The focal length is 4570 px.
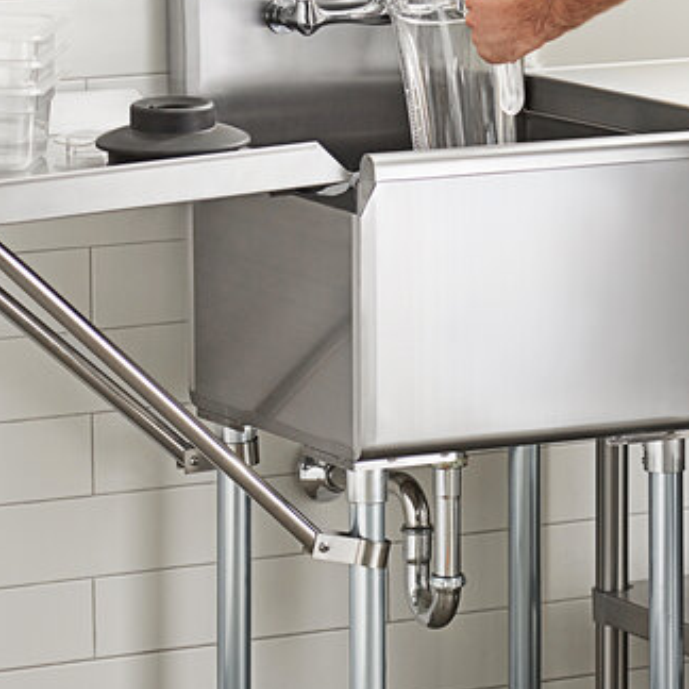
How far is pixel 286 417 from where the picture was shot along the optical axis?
571 cm

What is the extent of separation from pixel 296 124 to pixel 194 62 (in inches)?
8.3

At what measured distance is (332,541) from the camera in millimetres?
5496

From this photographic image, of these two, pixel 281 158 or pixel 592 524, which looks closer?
pixel 281 158

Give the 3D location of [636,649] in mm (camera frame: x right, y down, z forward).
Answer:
(437, 456, 6834)

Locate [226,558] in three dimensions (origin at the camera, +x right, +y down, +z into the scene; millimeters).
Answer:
(-157, 285, 6095)

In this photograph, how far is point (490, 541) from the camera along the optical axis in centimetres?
660

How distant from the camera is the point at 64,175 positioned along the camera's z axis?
493 centimetres

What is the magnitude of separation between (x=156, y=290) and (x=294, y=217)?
67 centimetres

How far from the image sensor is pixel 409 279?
17.5 feet

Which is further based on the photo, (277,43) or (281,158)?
(277,43)

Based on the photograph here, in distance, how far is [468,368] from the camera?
214 inches

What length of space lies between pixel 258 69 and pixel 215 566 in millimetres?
712

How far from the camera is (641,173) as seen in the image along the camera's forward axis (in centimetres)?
553

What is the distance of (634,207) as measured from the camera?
554 cm

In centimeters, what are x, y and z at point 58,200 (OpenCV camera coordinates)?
(-31, -15, 493)

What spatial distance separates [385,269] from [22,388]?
91 centimetres

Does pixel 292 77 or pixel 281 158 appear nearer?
pixel 281 158

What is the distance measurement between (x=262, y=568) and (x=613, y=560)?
19.6 inches

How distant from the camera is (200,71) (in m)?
6.02

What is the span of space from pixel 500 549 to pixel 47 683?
0.77 m
